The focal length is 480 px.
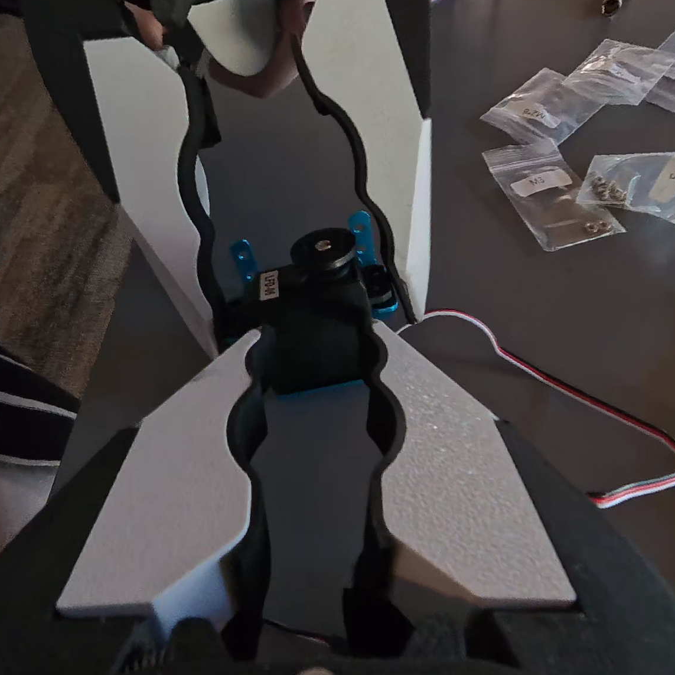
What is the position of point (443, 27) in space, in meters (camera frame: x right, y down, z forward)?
(0.065, -0.191, 0.315)

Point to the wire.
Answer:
[648,484]

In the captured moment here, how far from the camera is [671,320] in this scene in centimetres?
19.7

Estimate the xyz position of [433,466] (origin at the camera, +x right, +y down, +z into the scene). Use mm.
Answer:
(17, 23, 84)

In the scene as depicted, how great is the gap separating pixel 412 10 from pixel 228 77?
0.251 ft

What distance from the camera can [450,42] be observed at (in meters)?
0.306

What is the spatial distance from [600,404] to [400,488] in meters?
0.131

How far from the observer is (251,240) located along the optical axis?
0.228 metres

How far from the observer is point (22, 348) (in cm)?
146.5

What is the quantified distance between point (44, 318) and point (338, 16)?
5.534ft

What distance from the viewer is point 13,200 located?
1825 mm

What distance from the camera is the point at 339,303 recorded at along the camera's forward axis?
0.484ft

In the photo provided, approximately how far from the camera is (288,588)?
148 millimetres

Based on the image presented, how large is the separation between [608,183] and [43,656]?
0.265 meters

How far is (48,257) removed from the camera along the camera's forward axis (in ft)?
5.444
